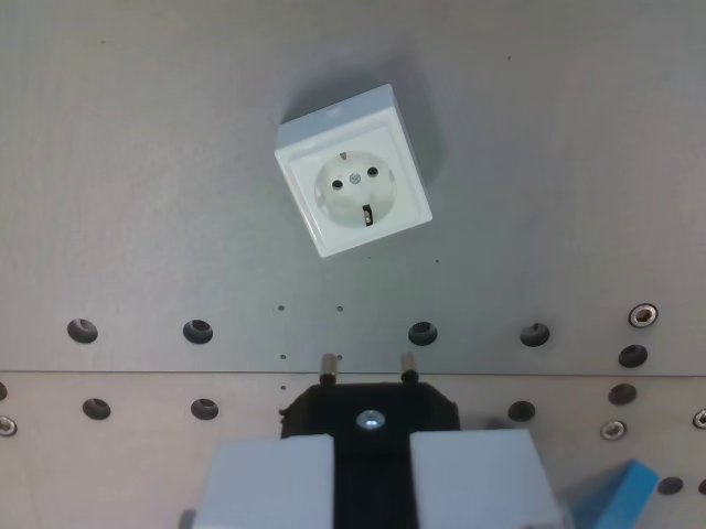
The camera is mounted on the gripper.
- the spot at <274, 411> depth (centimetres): 44
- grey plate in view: 1
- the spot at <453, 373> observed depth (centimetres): 43
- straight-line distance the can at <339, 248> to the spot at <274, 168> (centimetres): not in this picture
